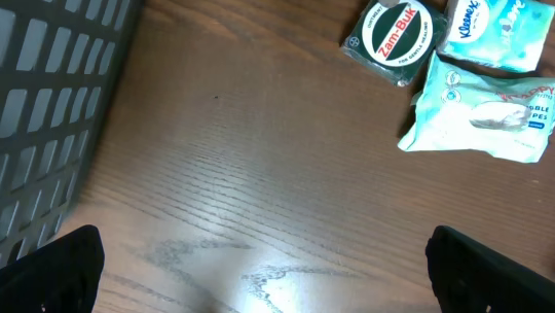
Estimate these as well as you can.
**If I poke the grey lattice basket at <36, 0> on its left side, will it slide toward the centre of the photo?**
yes

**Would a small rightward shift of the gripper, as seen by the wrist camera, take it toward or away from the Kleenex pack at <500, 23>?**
toward

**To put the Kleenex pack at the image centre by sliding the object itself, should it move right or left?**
left

